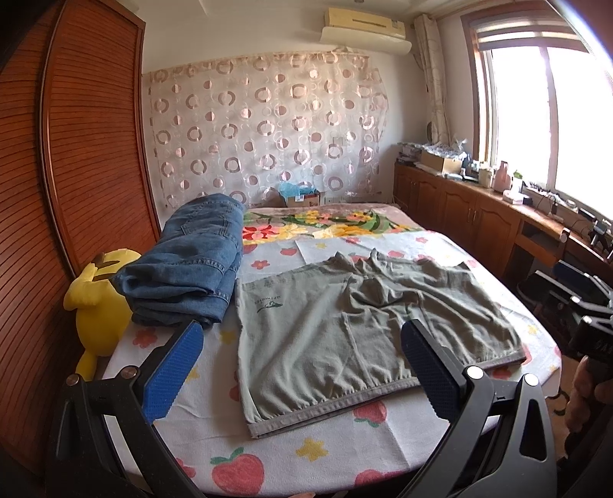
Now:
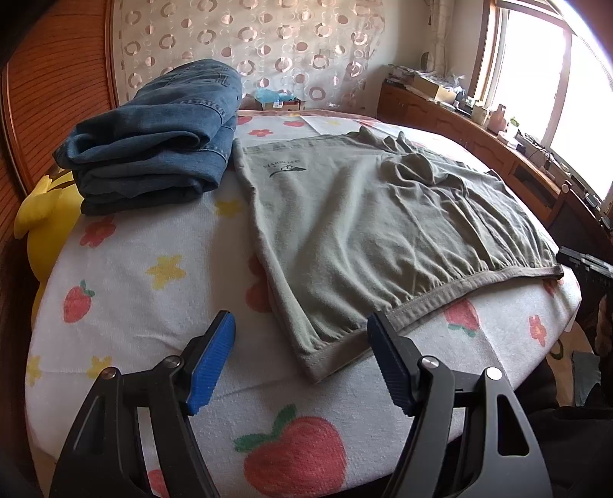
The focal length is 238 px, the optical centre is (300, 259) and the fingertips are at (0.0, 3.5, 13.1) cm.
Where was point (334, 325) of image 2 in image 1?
[270, 411]
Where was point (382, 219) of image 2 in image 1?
[324, 345]
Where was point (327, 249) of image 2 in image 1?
[275, 370]
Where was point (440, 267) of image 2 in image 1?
[359, 379]
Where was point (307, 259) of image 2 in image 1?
[263, 375]
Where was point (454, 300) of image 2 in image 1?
[364, 402]
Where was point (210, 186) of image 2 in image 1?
[216, 321]
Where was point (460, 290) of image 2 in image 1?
[369, 395]
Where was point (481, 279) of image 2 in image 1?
[394, 386]
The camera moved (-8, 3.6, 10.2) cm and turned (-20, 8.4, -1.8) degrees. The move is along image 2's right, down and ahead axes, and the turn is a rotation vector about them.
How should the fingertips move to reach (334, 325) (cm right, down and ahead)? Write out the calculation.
Match in image 1: (270, 411)
Lens distortion: too large to triangulate
Estimated depth ≈ 11.9 cm
Right of the camera = (x - centre x) · depth / focal length = (334 - 300) · 11.9 / 238 = 1.7 cm
Down from the camera = (y - centre y) · depth / focal length = (325 - 259) · 11.9 / 238 = 3.3 cm
Offset = (right, down, depth) - fingertips = (1.7, 3.3, 11.9) - (0.0, 3.5, 13.1) = (1.7, -0.2, -1.2) cm
Is that point where the fingertips would close? yes
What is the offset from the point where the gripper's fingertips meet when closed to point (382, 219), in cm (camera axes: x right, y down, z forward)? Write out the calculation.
Match in image 1: (324, 345)
Lens distortion: small
Without the rotation = (324, 345) rotated by (20, -8.4, 1.8) degrees = (287, 258)
Disparity in x = 287 - 382 = -95 px
Pixels from centre = 287 - 300 = -13 px
Depth = (focal length · move right - pixels from centre · move ahead) / disparity = (238 · (-8) - (-13) · 10.2) / (-95) = (-1904 - (-132.6)) / (-95) = -1771.4 / (-95) = 18.6 cm
Right of the camera ≈ 6.7 cm
Down from the camera ≈ -3.3 cm
Offset = (right, down, depth) - fingertips = (6.7, -3.3, 18.6) - (0.0, 3.5, 13.1) = (6.7, -6.8, 5.5) cm
Is that point where the fingertips would close? no
